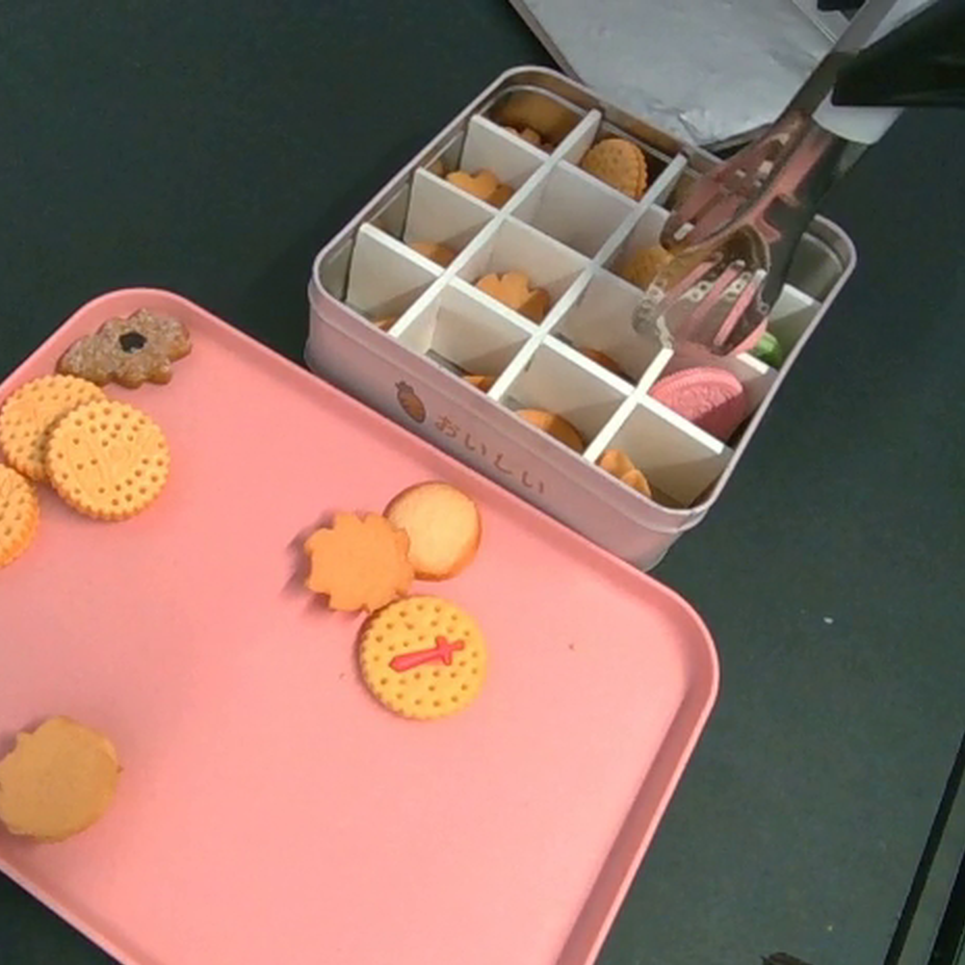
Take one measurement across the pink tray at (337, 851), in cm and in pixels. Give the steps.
True size ~ 21.9 cm
Edges: (92, 939), (402, 429)
Apparent size = sqrt((402 - 92)**2 + (939 - 429)**2) = 597 px
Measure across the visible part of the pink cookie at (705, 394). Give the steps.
True size ~ 3.4 cm
Edges: (672, 374), (743, 417)
Apparent size = sqrt((743 - 672)**2 + (417 - 374)**2) = 83 px
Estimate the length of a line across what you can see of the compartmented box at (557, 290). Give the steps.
True size ~ 18.5 cm
Edges: (385, 188), (764, 413)
Apparent size = sqrt((764 - 385)**2 + (413 - 188)**2) = 441 px
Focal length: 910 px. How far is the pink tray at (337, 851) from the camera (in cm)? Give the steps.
Distance from the camera = focal length * true size / apparent size = 910 * 21.9 / 597 = 33.4 cm
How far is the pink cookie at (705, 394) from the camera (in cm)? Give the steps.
Distance from the camera = focal length * true size / apparent size = 910 * 3.4 / 83 = 37.3 cm
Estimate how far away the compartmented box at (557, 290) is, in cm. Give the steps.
Distance from the camera = focal length * true size / apparent size = 910 * 18.5 / 441 = 38.2 cm
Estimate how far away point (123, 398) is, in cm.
38.4
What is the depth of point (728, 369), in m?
0.36
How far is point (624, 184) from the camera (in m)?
0.41
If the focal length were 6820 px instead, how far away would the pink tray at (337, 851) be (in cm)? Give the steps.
Distance from the camera = focal length * true size / apparent size = 6820 * 21.9 / 597 = 250.2 cm
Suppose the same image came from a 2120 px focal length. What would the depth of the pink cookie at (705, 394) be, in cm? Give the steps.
Distance from the camera = focal length * true size / apparent size = 2120 * 3.4 / 83 = 86.8 cm
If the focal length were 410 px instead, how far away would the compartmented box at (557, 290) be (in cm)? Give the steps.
Distance from the camera = focal length * true size / apparent size = 410 * 18.5 / 441 = 17.2 cm
